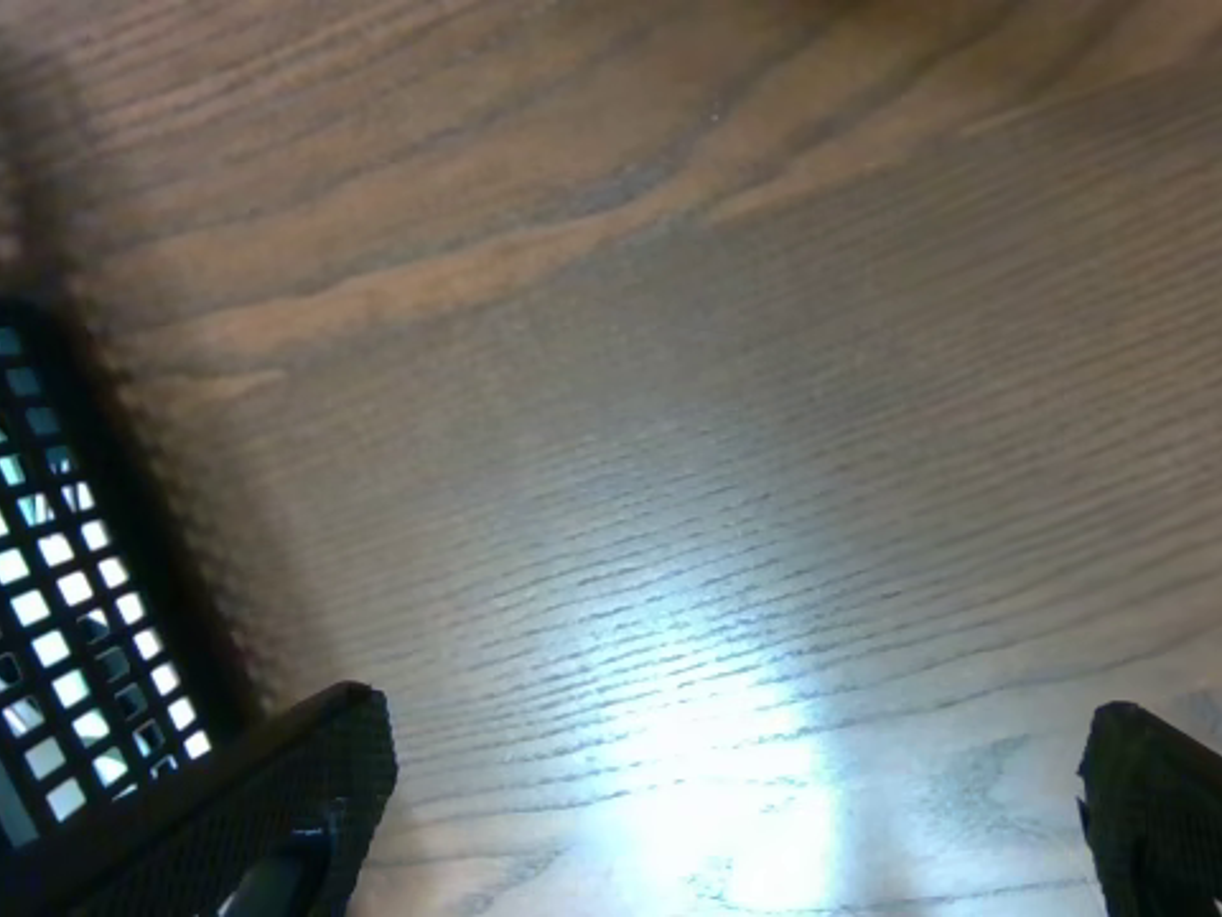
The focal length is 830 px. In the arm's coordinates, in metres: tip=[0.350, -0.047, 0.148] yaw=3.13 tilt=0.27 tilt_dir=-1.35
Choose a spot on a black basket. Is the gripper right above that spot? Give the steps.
Black basket: pixel (85, 686)
Where the gripper would land: (766, 481)
Error right in the picture ≈ -0.186 m
Error up in the picture ≈ -0.051 m
Picture right, in the arm's axes = (cos(yaw), sin(yaw)) = (cos(3.13), sin(3.13)) = (-1.000, 0.012)
Picture up, in the arm's axes = (-sin(yaw), cos(yaw)) = (-0.012, -1.000)
Move = error right × picture right + error up × picture up = -0.186 × (-1.000, 0.012) + (-0.051) × (-0.012, -1.000) = (0.187, 0.049) m
Target = tip + move = (0.350, -0.047) + (0.187, 0.049) = (0.537, 0.002) m
Distance to move = √(0.187² + 0.049²) = 0.193 m
Lined up (within 0.02 m)? 0.193 ≥ 0.02, so no
